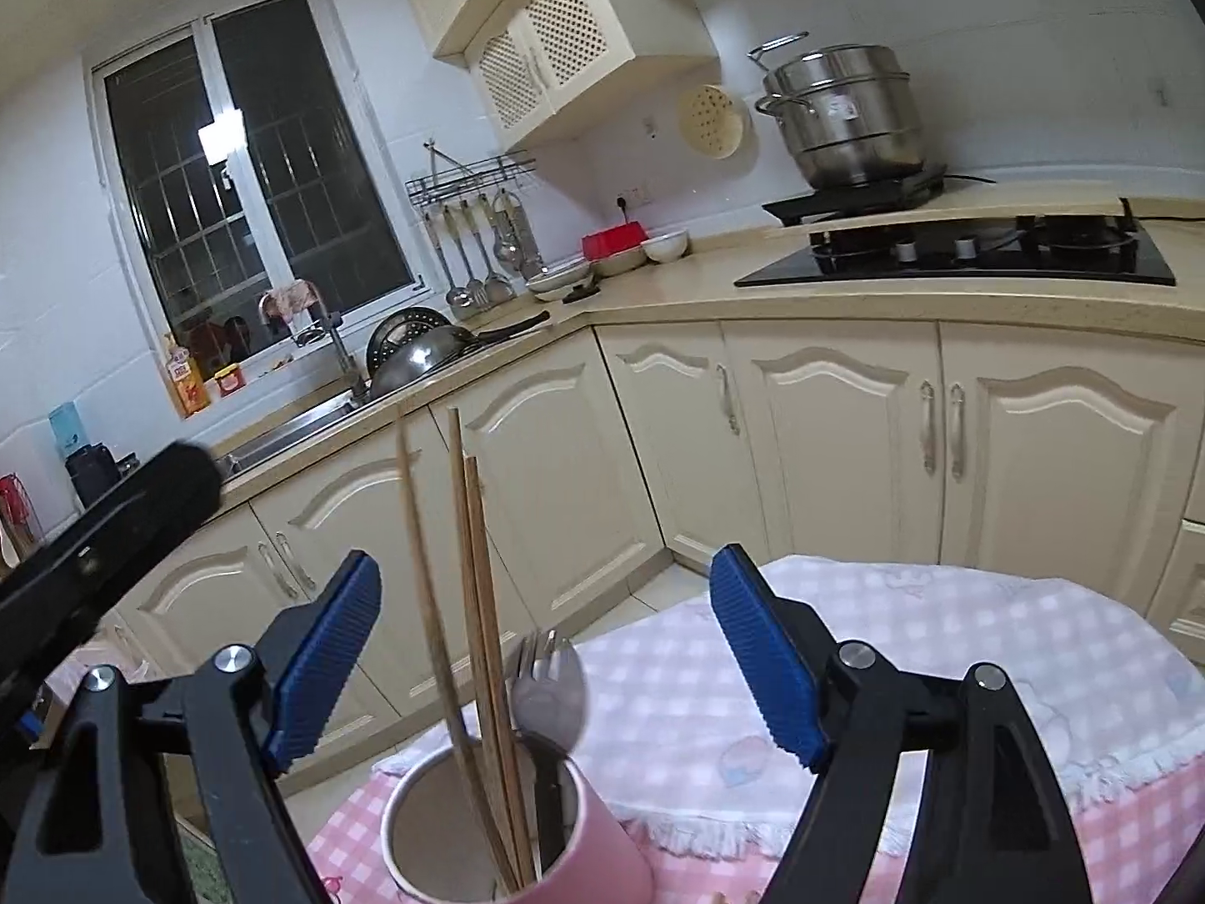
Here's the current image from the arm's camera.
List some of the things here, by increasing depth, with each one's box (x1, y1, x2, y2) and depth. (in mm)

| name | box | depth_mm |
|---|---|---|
| yellow strainer | [678, 84, 746, 159] | 1196 |
| white bowl | [641, 230, 688, 263] | 1516 |
| white bowl | [526, 257, 592, 297] | 1556 |
| white bowl | [593, 245, 648, 278] | 1600 |
| metal spoon | [422, 211, 478, 320] | 1611 |
| red box | [582, 222, 648, 262] | 1637 |
| metal spoon | [478, 193, 523, 274] | 1660 |
| metal spoon | [460, 200, 515, 305] | 1667 |

